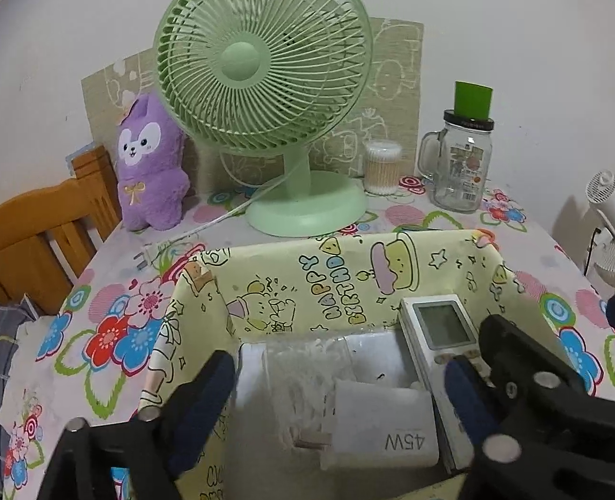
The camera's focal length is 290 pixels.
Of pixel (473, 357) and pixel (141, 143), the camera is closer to pixel (473, 357).
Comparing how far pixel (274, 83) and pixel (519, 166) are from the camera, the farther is pixel (519, 166).
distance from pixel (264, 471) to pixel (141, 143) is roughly 17 in
